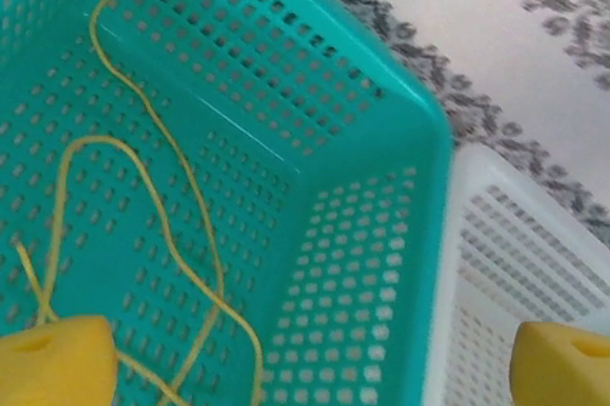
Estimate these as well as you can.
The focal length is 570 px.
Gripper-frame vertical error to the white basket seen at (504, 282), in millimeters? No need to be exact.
down by 228 mm

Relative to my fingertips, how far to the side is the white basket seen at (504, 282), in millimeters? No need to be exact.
right by 156 mm

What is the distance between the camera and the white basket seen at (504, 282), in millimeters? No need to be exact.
around 454 mm

